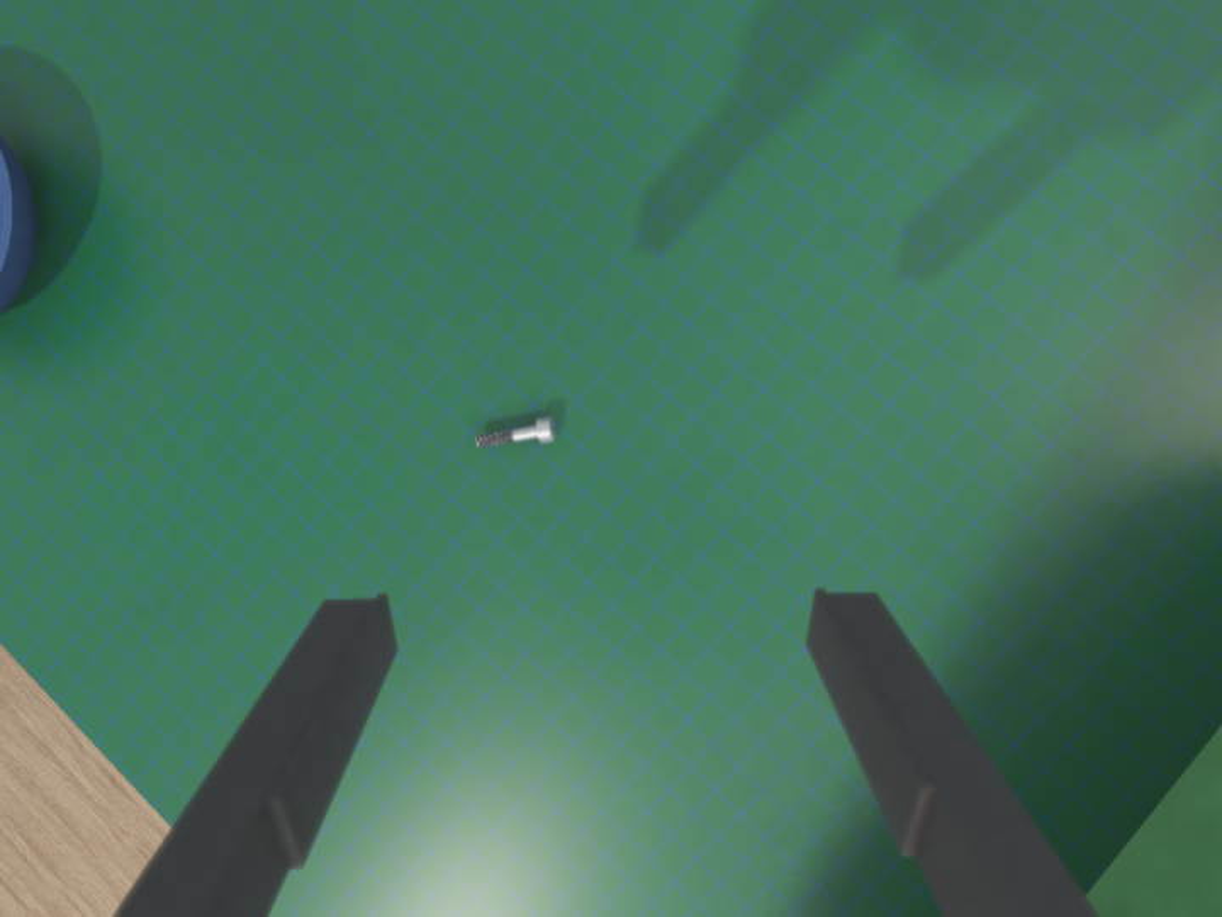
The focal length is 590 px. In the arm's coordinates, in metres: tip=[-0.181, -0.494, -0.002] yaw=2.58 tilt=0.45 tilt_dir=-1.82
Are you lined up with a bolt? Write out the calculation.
Bolt: pixel (520, 433)
Where the gripper would land: (642, 543)
Gap right in the picture ≈ -0.035 m
Gap up in the picture ≈ 0.033 m
Picture right, in the arm's axes = (cos(yaw), sin(yaw)) = (cos(2.58), sin(2.58)) = (-0.846, 0.533)
Picture up, in the arm's axes = (-sin(yaw), cos(yaw)) = (-0.533, -0.846)
Move = gap right · picture right + gap up · picture up = -0.035 · (-0.846, 0.533) + 0.033 · (-0.533, -0.846) = (0.012, -0.047) m
Goal = tip + move = (-0.181, -0.494) + (0.012, -0.047) = (-0.169, -0.541) m
Distance to move = √(0.012² + (-0.047)²) = 0.049 m
Lined up (within 0.02 m)? 0.049 ≥ 0.02, so no
